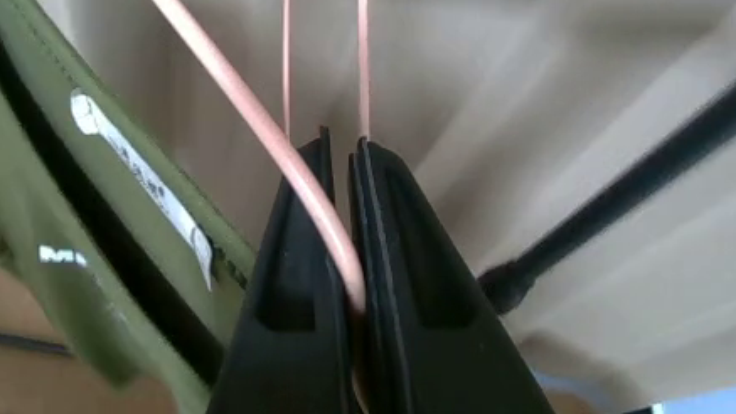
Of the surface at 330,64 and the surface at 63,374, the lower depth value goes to the surface at 330,64.
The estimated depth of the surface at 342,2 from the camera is 0.560m.
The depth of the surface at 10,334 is 0.964m.
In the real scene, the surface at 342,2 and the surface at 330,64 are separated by 0.088m, point to point.
